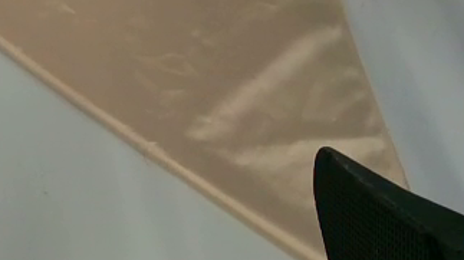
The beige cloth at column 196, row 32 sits 0.378 metres from the gripper's fingertips.
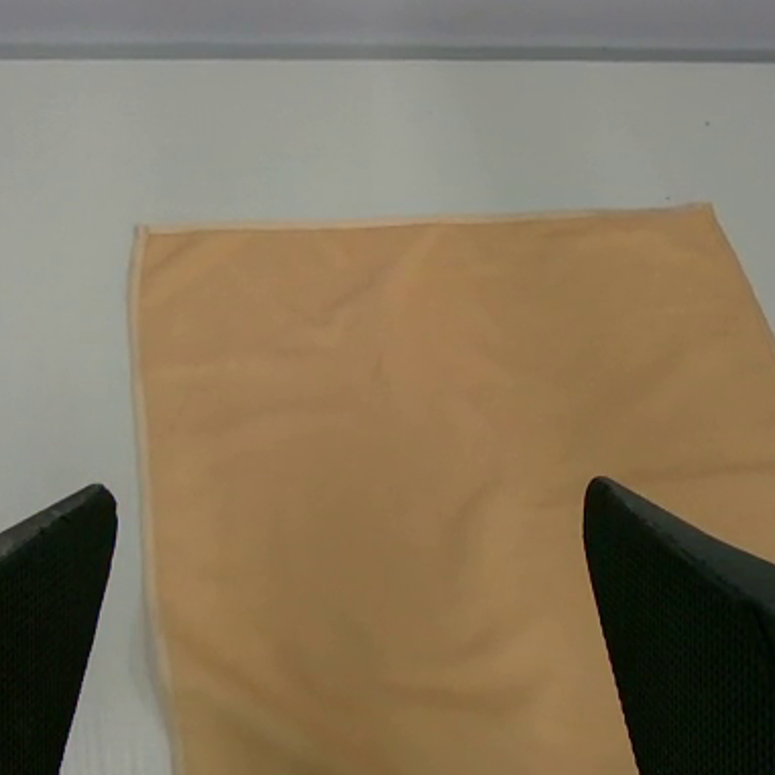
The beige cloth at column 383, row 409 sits 0.393 metres from the gripper's fingertips.
